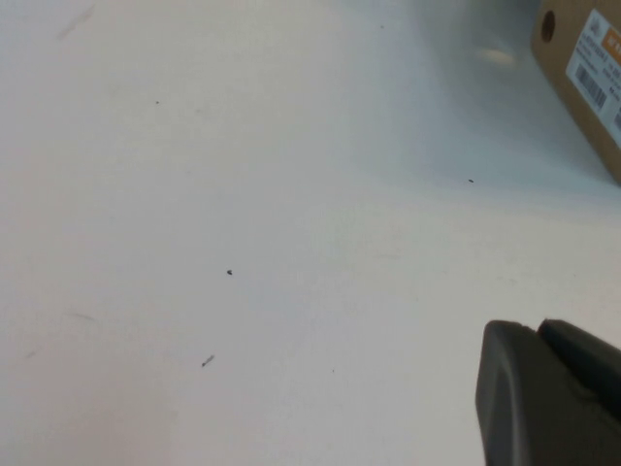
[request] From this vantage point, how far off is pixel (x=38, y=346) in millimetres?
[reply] 237 millimetres.
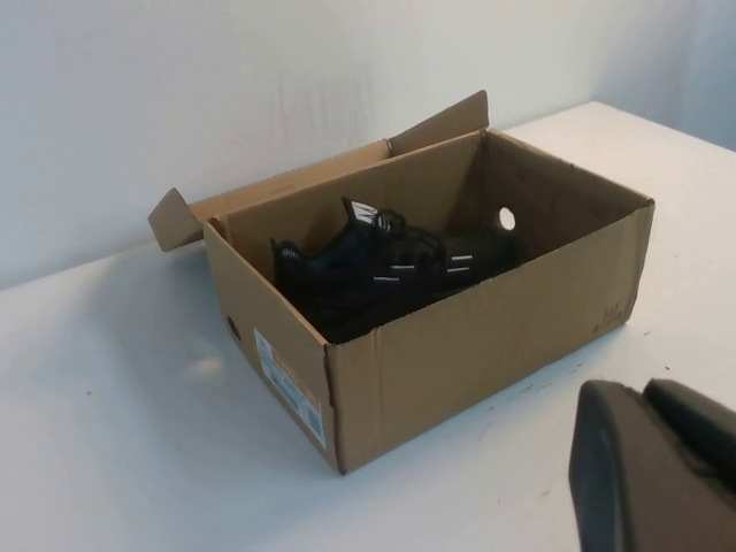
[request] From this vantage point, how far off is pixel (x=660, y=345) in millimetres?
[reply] 624 millimetres.
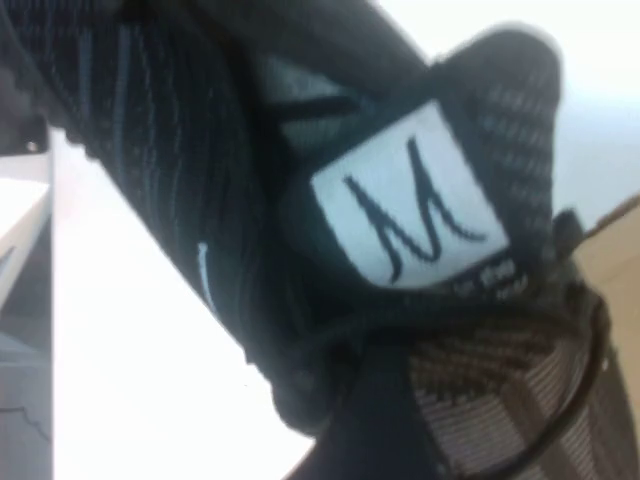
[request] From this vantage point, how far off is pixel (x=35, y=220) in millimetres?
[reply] 467 millimetres.
